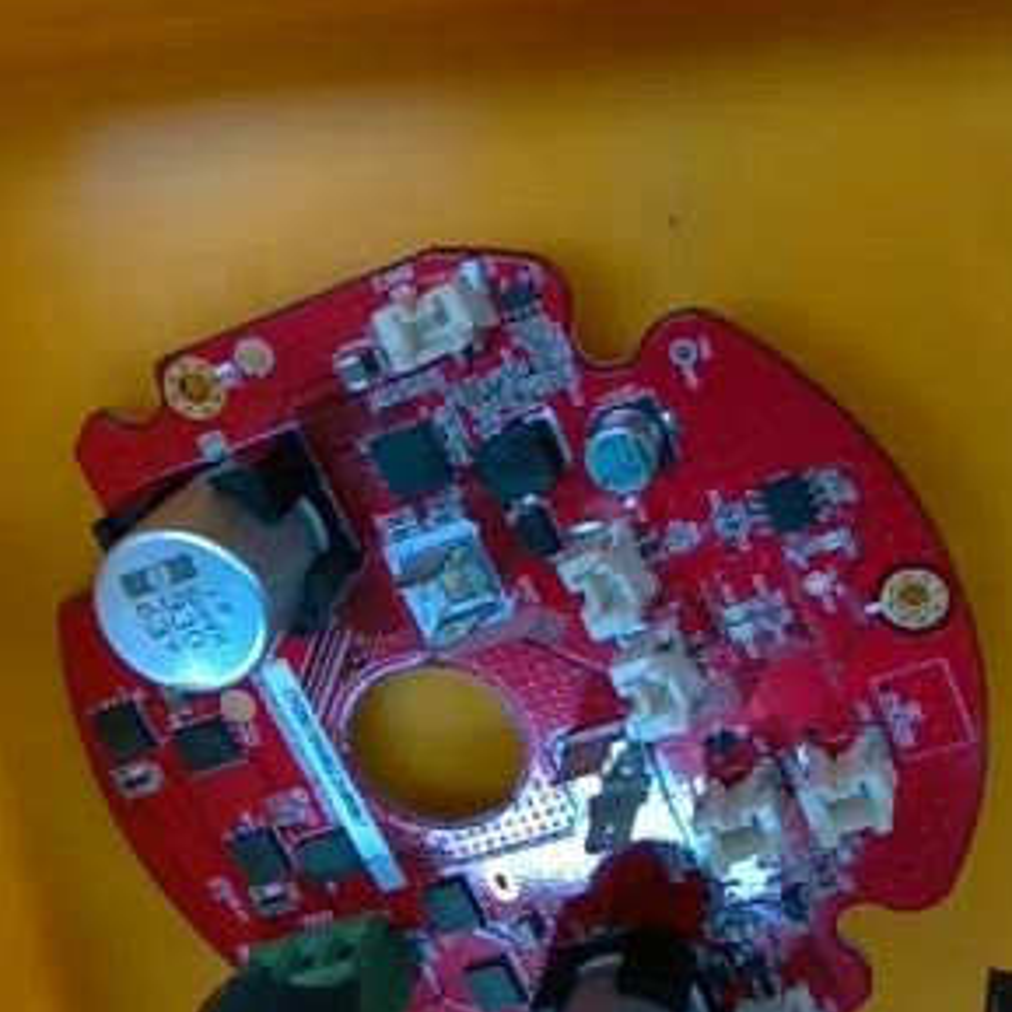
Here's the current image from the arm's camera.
[request] width of the circuit board at (516,688)? Measure in centimetres.
[reply] 9.3 cm
